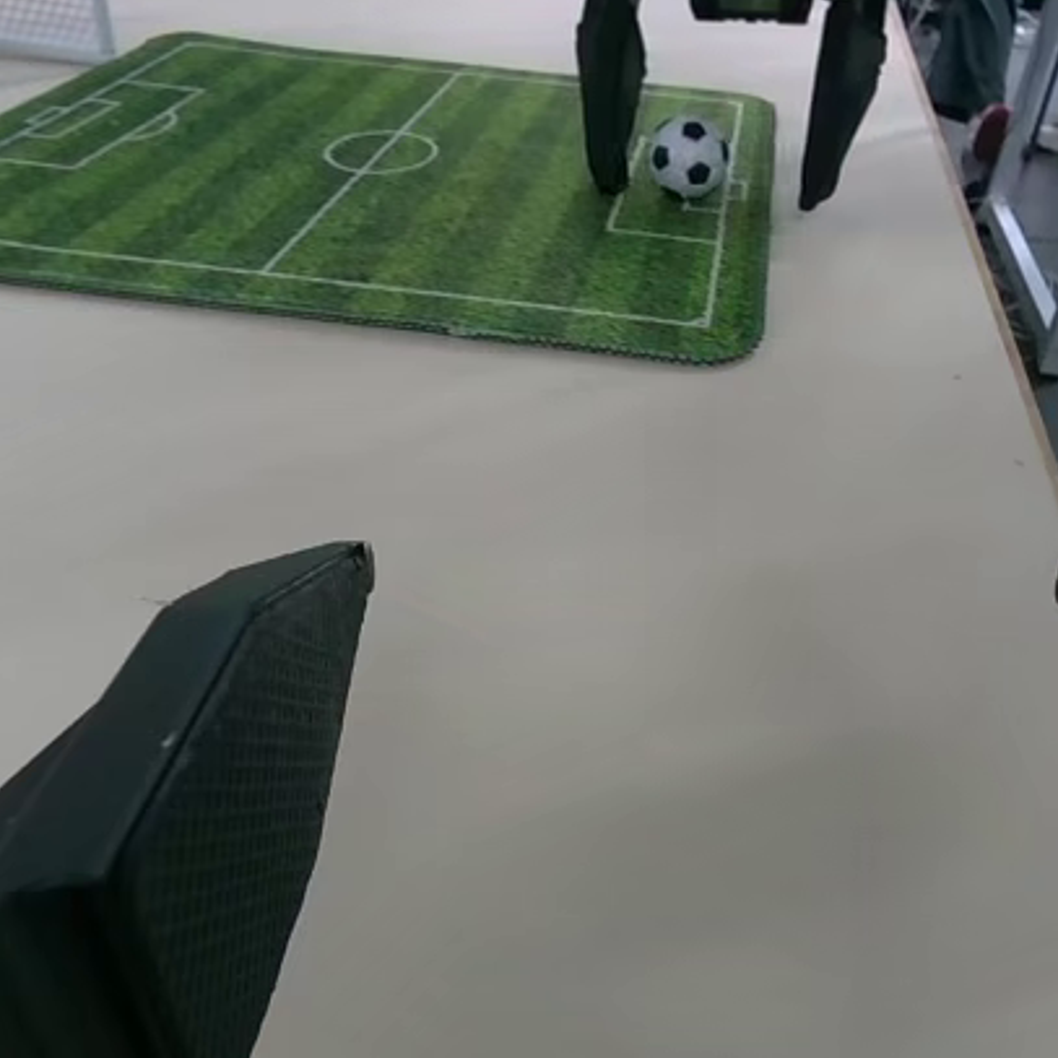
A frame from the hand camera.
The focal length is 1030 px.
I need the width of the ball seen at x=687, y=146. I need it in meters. Around 0.022 m.
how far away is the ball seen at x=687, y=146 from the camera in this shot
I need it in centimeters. Around 28.1 cm.
